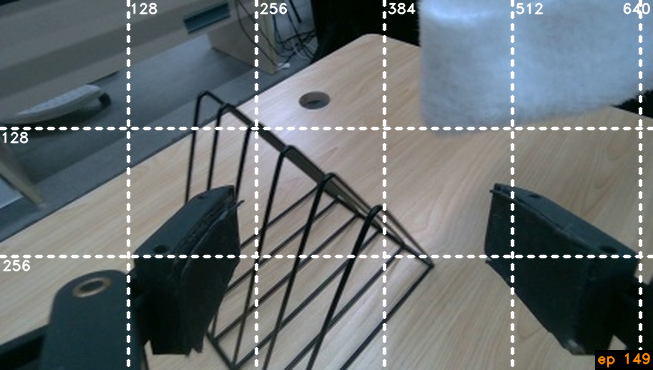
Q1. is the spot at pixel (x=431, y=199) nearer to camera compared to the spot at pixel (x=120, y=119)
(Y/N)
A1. Y

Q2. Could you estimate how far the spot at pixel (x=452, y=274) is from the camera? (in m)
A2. 0.318

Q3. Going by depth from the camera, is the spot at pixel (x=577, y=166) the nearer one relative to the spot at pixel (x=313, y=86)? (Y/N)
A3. Y

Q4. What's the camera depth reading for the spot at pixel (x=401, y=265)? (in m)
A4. 0.327

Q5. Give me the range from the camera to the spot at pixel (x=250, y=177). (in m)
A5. 0.422

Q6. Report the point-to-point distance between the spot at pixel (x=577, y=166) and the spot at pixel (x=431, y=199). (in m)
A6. 0.187

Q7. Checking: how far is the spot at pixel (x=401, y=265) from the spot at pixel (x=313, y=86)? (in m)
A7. 0.346

